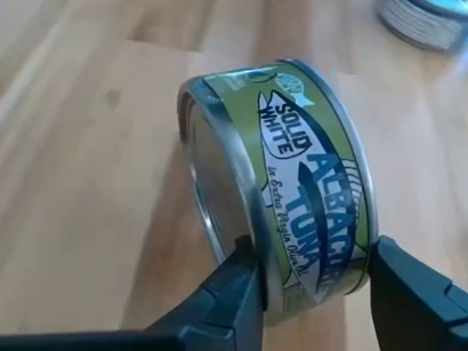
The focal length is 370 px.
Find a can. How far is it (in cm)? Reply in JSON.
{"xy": [282, 183], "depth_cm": 8.7}
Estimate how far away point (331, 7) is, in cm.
28.5
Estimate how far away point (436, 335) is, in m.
0.06
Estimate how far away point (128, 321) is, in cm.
13.6
